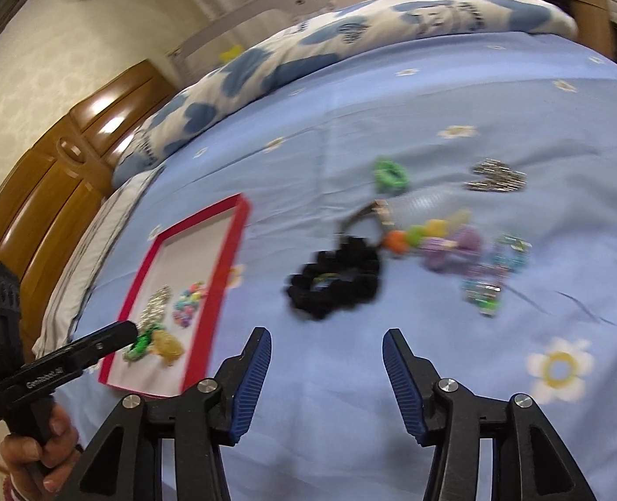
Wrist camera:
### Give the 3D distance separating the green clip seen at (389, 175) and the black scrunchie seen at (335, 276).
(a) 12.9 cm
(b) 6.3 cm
a

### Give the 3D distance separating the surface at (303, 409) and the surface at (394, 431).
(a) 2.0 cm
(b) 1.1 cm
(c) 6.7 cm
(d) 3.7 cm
c

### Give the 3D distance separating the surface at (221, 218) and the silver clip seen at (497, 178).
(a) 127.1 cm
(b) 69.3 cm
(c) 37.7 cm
c

